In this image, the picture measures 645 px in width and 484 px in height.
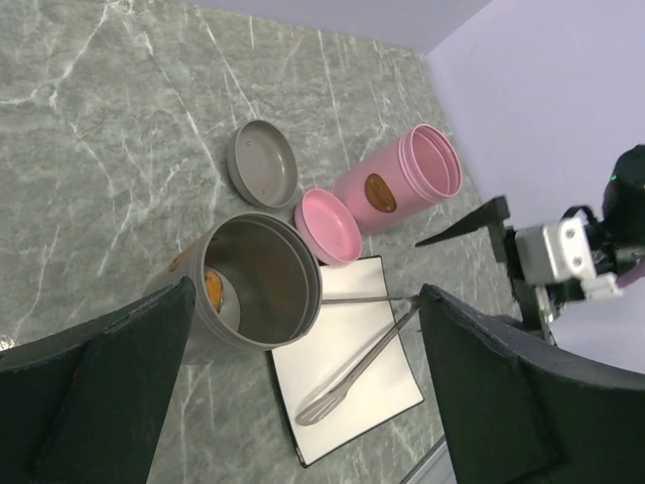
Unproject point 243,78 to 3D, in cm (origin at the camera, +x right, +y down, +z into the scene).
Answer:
(-11.1, -23.7, 55.9)

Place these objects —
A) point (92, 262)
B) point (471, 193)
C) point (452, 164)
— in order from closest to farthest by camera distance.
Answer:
point (92, 262)
point (452, 164)
point (471, 193)

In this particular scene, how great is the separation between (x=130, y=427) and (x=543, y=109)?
0.942 m

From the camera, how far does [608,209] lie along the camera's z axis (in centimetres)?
31.7

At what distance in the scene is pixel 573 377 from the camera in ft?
0.212

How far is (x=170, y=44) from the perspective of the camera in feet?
1.638

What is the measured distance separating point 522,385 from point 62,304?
38.0cm

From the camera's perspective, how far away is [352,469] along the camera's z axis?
0.473 m

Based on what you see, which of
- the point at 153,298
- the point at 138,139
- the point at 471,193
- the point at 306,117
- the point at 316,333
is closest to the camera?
the point at 153,298

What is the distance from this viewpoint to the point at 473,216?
1.188 ft

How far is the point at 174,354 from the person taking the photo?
0.432 feet

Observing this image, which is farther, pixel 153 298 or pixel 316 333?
pixel 316 333

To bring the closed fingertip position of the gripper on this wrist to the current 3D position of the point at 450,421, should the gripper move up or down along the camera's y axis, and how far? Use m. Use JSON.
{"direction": "down", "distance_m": 0.034}

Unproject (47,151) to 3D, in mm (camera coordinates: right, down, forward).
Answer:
(-262, -89, 374)

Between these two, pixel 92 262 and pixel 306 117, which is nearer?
pixel 92 262

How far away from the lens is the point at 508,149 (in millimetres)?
884

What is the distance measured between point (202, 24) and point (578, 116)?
28.39 inches

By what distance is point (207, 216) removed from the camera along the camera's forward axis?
0.458m

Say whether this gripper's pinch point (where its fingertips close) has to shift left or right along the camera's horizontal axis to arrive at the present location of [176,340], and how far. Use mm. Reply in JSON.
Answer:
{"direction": "left", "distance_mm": 43}

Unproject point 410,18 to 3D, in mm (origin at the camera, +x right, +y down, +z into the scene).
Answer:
(183, -461, 798)

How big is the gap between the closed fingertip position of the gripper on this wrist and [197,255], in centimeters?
15.1

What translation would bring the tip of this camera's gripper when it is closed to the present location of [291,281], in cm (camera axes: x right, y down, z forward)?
(-2.0, 1.5, 20.3)

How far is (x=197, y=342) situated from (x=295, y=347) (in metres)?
0.170

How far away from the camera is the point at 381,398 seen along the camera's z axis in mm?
511

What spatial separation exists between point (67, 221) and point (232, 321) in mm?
187

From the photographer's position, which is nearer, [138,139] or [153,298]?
[153,298]

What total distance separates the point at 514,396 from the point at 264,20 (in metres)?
0.683
